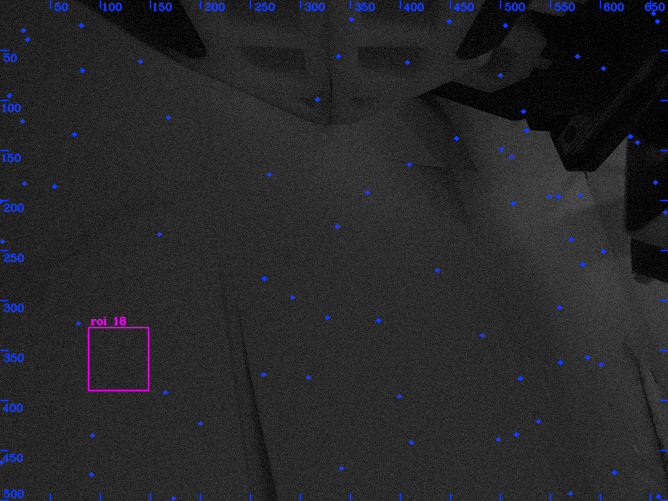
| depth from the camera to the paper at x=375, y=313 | 8.4 cm |
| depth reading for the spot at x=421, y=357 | 9.3 cm |
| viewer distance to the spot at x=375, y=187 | 10.0 cm |
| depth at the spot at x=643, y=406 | 35.5 cm |
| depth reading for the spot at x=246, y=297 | 6.1 cm |
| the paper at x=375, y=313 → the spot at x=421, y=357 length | 1.8 cm |
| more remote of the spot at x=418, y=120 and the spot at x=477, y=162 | the spot at x=477, y=162 |
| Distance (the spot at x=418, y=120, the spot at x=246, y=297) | 10.0 cm |
